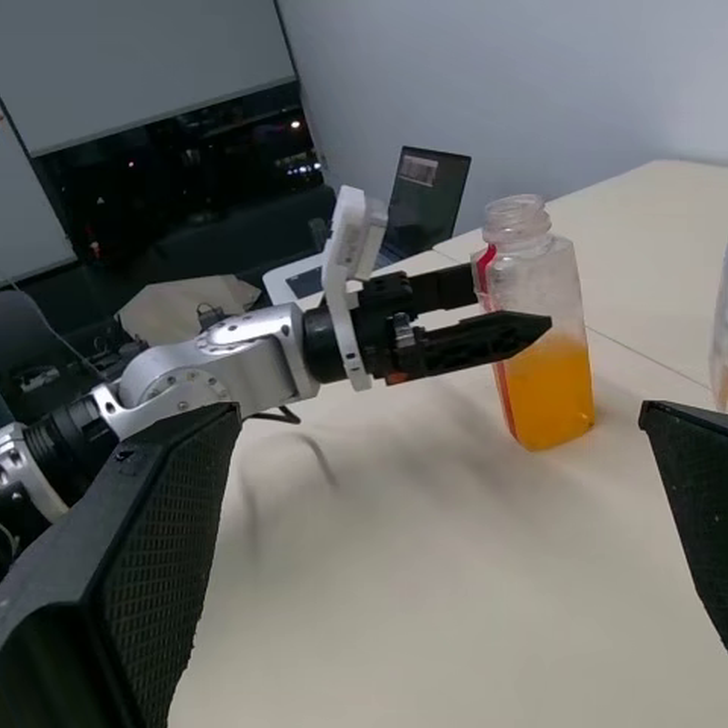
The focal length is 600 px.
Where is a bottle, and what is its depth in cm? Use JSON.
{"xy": [525, 272], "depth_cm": 34.5}
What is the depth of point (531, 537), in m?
0.327
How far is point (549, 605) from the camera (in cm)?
28.8
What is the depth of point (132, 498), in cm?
6.7
